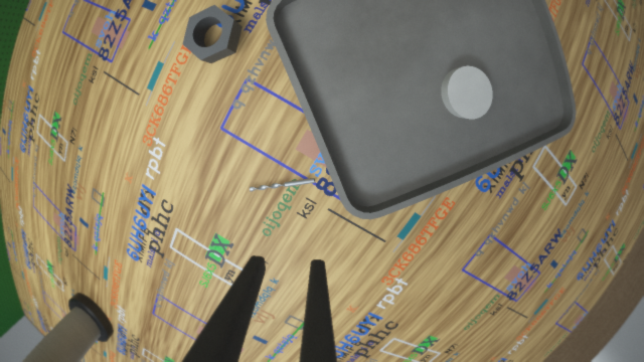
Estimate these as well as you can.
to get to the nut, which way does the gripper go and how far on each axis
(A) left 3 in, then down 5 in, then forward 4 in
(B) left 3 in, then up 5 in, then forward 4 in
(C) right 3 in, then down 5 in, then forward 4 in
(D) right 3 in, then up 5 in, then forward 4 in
B
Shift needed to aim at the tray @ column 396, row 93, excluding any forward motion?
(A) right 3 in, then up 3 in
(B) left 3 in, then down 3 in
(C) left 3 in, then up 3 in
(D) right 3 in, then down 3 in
A
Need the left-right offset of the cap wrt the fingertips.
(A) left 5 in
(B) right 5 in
B
